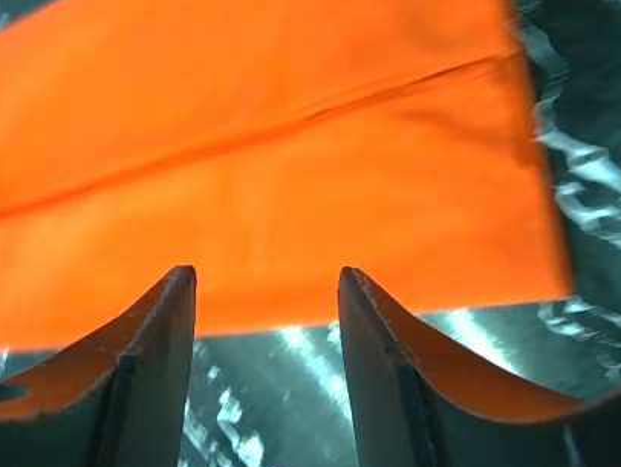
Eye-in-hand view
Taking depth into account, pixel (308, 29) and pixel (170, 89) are 8.6 centimetres apart.
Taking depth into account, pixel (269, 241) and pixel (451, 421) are 26.9 centimetres apart.
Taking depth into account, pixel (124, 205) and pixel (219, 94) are 10.3 centimetres apart.
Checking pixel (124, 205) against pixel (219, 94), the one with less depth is pixel (219, 94).
